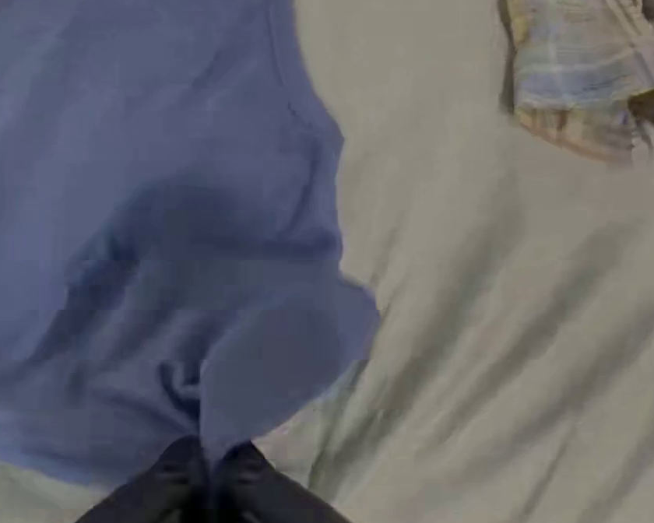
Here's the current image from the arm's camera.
| the spot at (313, 272) range from camera (cm) | 22 |
| the spot at (124, 64) z-depth (cm) | 26 |
| camera depth of the spot at (49, 131) (cm) | 25 |
